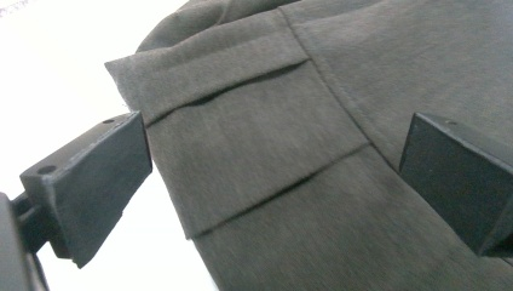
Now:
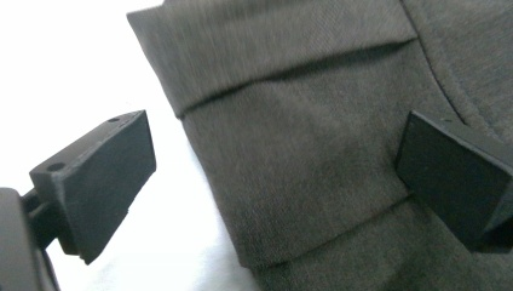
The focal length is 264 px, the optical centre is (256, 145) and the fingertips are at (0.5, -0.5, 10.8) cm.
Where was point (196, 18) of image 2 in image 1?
[150, 66]
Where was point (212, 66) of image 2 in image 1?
[160, 96]
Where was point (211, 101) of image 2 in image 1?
[160, 119]
